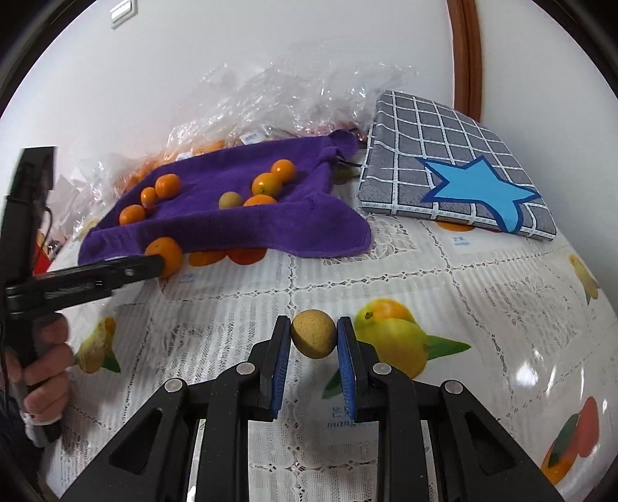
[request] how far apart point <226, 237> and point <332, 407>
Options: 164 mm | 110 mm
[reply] 164 mm
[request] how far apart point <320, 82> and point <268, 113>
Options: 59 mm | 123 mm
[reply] 123 mm
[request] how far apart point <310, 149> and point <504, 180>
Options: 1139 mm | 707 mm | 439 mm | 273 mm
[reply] 273 mm
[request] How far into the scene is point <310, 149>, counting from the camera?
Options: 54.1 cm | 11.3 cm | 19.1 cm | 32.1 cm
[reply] 32.1 cm
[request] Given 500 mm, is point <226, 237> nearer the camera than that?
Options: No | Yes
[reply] Yes
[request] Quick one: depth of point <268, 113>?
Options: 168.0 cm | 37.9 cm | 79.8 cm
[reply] 37.9 cm
